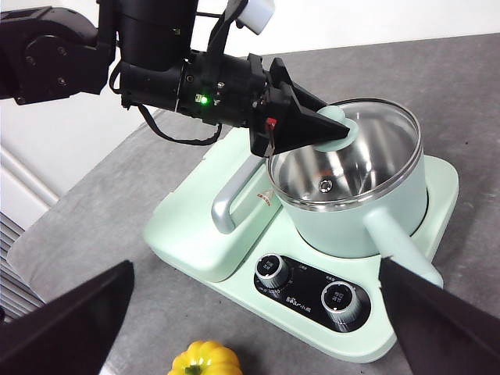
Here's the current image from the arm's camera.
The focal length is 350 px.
Where is the yellow pumpkin @ (x=205, y=357) left-right relative to the gripper fingers, and how far?
A: left: 0.05 meters B: right: 0.05 meters
Answer: A
Measured only along the gripper's pointing direction, how far away from the fingertips is the yellow pumpkin @ (x=205, y=357)?
A: 0.30 meters B: 0.17 meters
Answer: B
Teleop question: on the wrist feed, do I drive up or down to aim at the yellow pumpkin @ (x=205, y=357)?
A: up B: down
Answer: B
